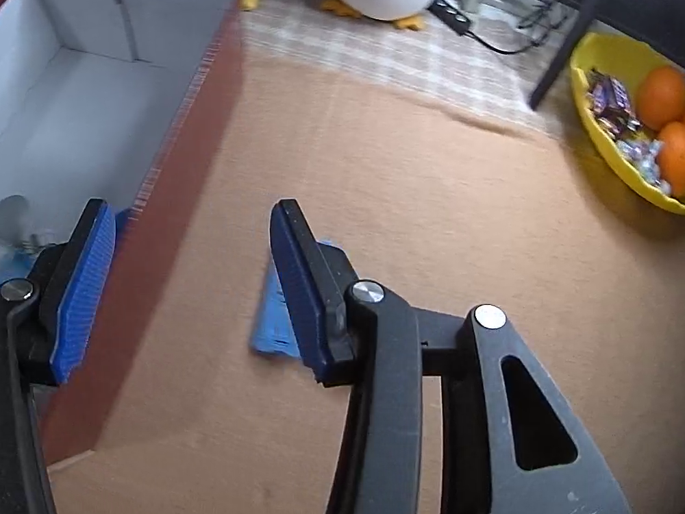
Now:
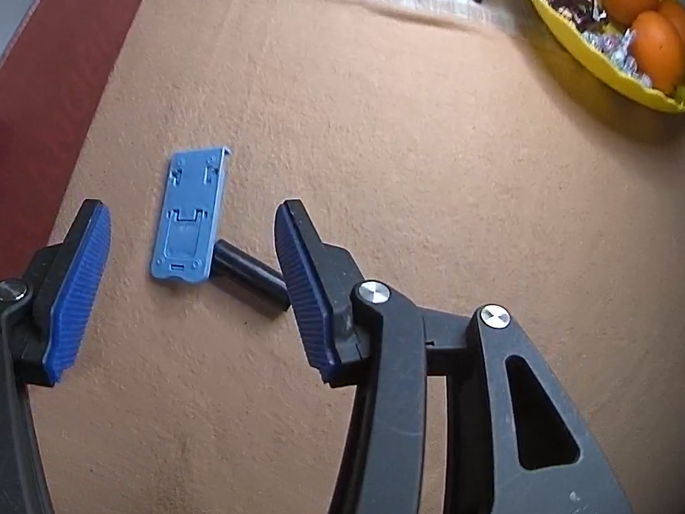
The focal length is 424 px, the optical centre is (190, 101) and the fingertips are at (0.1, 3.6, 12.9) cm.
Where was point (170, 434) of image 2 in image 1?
[254, 481]
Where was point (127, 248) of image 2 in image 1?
[231, 322]
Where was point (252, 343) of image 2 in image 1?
[336, 406]
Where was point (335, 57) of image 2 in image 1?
[417, 160]
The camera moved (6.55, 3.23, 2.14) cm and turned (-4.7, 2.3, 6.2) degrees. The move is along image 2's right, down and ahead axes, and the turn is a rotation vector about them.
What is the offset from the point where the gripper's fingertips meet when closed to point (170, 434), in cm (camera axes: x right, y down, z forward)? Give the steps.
Match in image 1: (254, 481)
Lens distortion: too large to triangulate
Depth by eye: about 17.1 cm
Right of the camera: about -1.0 cm
Down from the camera: about 17.4 cm
From the fingertips = (right, down, depth) - fingertips = (-1.0, 17.4, 17.1) - (0.1, 3.6, 12.9) = (-1.1, 13.8, 4.2) cm
Is that point where the fingertips would close? no
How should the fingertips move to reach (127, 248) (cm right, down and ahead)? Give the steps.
Match in image 1: (231, 322)
Lens distortion: too large to triangulate
Depth by eye: about 23.0 cm
Right of the camera: about -3.6 cm
Down from the camera: about 8.4 cm
From the fingertips = (right, down, depth) - fingertips = (-3.6, 8.4, 23.0) - (0.1, 3.6, 12.9) = (-3.7, 4.8, 10.1) cm
Is that point where the fingertips would close? no
